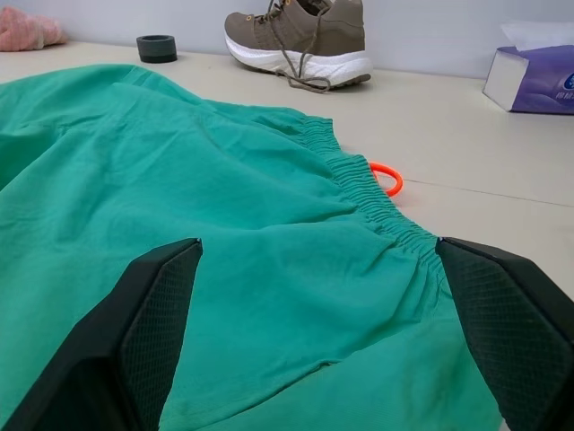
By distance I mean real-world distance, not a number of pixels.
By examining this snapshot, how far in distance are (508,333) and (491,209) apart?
0.219 meters

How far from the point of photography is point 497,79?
45.9 centimetres

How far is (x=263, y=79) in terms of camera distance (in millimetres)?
509

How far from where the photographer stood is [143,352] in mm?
65

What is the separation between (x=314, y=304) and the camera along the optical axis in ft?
0.533

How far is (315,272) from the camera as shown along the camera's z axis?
0.585 ft

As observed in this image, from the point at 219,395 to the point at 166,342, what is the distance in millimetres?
74

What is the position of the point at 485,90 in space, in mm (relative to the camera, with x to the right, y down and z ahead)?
(278, -171, 482)

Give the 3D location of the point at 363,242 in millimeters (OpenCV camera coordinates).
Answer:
(44, 15, 193)

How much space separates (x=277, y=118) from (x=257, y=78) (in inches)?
8.36

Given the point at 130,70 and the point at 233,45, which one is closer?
the point at 130,70

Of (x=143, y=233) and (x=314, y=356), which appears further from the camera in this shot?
(x=143, y=233)

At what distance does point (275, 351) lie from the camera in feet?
0.493

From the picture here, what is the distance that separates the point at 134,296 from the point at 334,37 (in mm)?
468

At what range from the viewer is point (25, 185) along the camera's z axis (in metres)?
0.228

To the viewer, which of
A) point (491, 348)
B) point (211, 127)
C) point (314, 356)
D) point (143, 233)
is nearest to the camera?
point (491, 348)

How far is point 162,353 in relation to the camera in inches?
2.90
